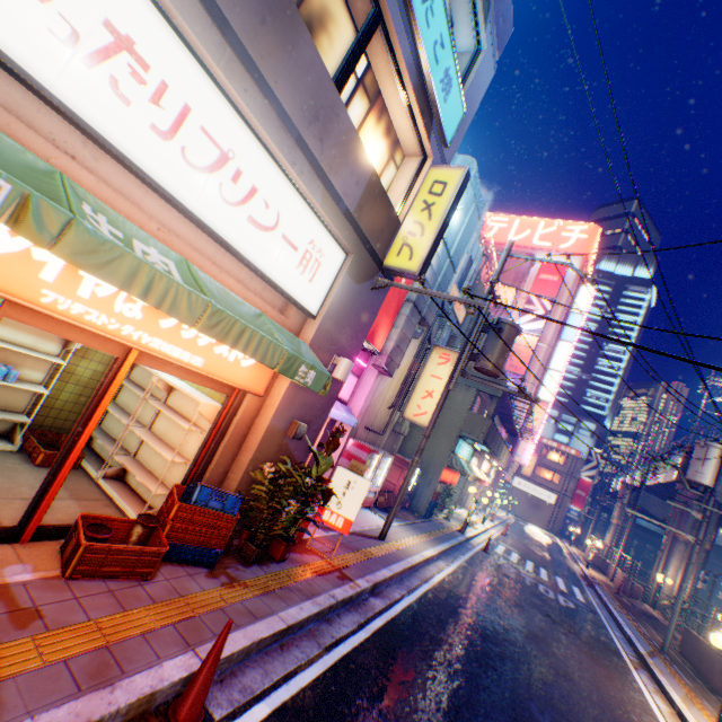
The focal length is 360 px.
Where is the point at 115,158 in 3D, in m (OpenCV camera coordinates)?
(-2.34, -1.93, 3.44)

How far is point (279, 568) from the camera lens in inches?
236

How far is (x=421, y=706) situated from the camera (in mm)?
4699

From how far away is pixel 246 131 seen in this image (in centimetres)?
430

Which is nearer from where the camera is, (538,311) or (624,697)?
(624,697)

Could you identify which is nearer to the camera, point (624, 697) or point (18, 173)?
point (18, 173)

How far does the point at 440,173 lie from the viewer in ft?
24.8

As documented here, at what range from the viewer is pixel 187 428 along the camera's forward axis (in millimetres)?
5547

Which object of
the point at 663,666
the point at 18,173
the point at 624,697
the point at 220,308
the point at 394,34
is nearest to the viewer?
the point at 18,173

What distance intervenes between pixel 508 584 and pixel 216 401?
12.5m

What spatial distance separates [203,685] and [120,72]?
17.8ft

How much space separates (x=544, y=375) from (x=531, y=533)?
55.0 ft

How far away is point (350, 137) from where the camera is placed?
18.2 feet

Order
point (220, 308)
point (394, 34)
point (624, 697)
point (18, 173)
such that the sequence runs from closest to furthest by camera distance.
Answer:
point (18, 173) < point (220, 308) < point (394, 34) < point (624, 697)

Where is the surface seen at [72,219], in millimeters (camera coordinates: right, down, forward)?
(-2057, -1010, 2576)

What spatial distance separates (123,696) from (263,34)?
644cm

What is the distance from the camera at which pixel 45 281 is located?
331 centimetres

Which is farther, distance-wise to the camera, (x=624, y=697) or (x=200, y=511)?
(x=624, y=697)

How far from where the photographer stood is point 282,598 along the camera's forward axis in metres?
5.20

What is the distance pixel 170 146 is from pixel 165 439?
15.1 feet

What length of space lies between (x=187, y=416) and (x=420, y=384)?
33.4 feet

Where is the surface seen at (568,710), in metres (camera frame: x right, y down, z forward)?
(3.64, 6.14, 6.35)

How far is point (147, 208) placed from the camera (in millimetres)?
4074
